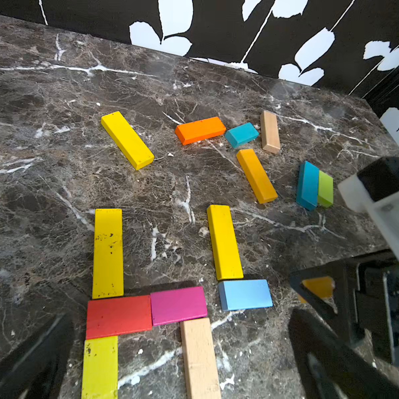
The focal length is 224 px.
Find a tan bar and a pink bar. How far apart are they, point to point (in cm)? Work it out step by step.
Tan bar: at (199, 358), depth ≈ 21.7 cm
Pink bar: at (178, 306), depth ≈ 23.3 cm
Offset across the image ≈ 4.6 cm
Depth offset = 23.3 - 21.7 = 1.6 cm
Distance = √(offset across the image² + depth offset²) = √(4.6² + 1.6²) = 4.9 cm
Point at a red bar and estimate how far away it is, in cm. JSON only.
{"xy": [118, 316], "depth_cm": 21.3}
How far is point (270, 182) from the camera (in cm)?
36.1
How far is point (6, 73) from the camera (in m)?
0.326
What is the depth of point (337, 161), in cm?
47.4
